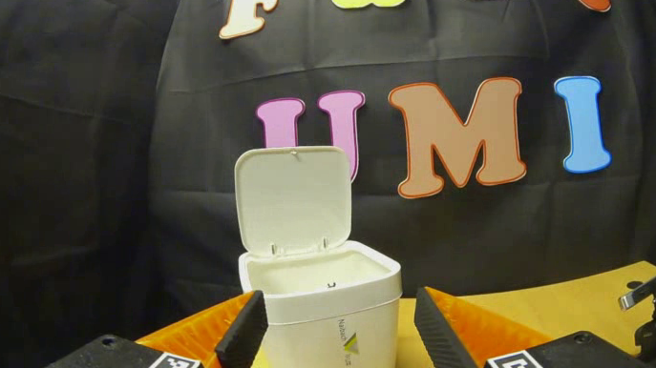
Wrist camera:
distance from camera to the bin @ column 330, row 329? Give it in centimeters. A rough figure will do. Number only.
32

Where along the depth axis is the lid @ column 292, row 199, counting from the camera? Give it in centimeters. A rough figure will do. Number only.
48

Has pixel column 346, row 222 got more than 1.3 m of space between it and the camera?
Nope.

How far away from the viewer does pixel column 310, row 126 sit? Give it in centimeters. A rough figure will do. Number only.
76

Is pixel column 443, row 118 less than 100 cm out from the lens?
Yep.

